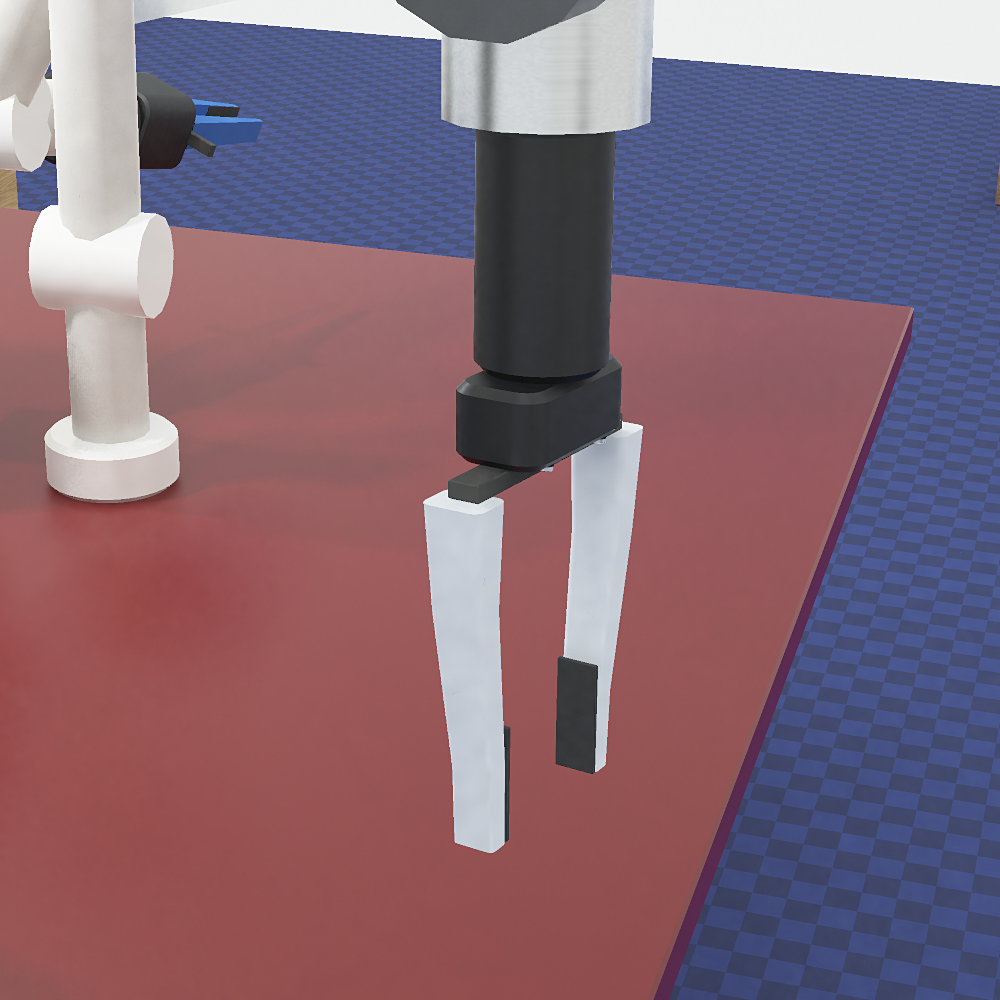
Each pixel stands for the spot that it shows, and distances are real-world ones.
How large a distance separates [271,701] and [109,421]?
302 millimetres

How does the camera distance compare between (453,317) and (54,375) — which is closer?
(54,375)

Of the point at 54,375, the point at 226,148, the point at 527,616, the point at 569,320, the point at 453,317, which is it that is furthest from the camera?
the point at 226,148

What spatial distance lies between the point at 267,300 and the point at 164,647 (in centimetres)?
61.1

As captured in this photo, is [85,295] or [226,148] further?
[226,148]

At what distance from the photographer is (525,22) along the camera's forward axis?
1.953ft

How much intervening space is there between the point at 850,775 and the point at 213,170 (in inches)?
102.72

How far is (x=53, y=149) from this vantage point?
1.405m

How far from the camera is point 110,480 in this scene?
1.356 meters

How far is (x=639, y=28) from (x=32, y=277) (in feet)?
2.534

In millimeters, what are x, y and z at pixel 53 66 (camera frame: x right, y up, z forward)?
(-267, 259, 1288)

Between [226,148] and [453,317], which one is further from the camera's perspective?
[226,148]

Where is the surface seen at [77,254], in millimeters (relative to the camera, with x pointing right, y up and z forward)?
(-258, 150, 1312)

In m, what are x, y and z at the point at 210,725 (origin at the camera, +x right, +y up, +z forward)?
(-0.149, -0.116, 1.109)

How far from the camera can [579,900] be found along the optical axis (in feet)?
3.186

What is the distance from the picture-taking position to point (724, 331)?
1703 mm

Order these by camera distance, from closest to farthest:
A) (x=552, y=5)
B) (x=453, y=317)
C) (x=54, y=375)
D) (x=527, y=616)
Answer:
(x=552, y=5), (x=527, y=616), (x=54, y=375), (x=453, y=317)

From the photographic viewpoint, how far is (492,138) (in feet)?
2.086

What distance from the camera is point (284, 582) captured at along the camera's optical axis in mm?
1266

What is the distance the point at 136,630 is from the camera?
120.6cm

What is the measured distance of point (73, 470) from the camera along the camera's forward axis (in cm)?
135.8

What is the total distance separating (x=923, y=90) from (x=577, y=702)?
4862mm

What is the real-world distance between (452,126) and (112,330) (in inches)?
143.70
